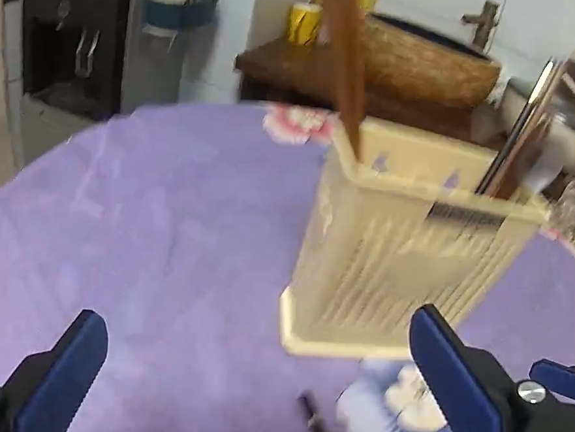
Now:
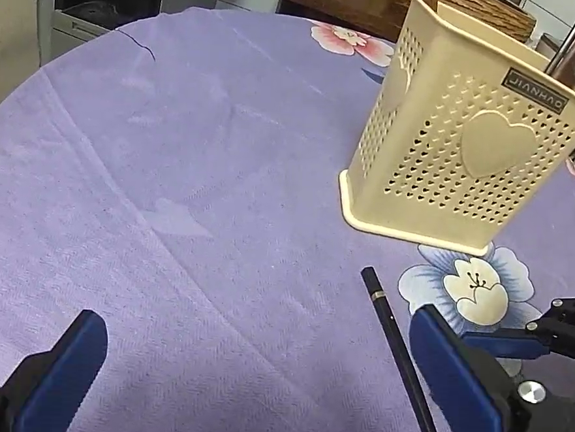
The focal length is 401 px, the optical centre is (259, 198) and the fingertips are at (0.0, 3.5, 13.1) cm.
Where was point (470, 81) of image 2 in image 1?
[389, 225]
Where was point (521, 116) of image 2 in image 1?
[450, 244]
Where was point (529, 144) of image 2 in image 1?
[463, 267]
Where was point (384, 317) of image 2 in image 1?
out of view
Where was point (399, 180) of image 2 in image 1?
[331, 311]
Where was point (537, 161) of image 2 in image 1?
[476, 275]
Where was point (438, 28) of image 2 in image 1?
[350, 185]
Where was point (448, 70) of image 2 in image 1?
[364, 220]
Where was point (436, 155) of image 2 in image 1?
[364, 289]
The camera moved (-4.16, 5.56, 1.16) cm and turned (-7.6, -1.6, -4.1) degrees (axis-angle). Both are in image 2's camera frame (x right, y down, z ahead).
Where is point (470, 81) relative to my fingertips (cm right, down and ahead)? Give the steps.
Match in image 1: (389, 225)
Lens distortion: too large to triangulate
Estimated depth ~ 19.2 cm
Right of the camera ~ 11.6 cm
Down from the camera ~ -6.5 cm
Offset = (right, down, depth) - fingertips = (11.6, -6.5, 19.2) - (0.0, 3.5, 13.1) = (11.6, -10.0, 6.1) cm
Would closing now pinch that exact spot? no
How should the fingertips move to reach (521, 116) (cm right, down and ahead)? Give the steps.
Match in image 1: (450, 244)
Lens distortion: too large to triangulate
Estimated depth ~ 20.1 cm
Right of the camera ~ 15.8 cm
Down from the camera ~ -5.0 cm
Offset = (right, down, depth) - fingertips = (15.8, -5.0, 20.1) - (0.0, 3.5, 13.1) = (15.8, -8.5, 7.0) cm
Would closing now pinch that exact spot? no
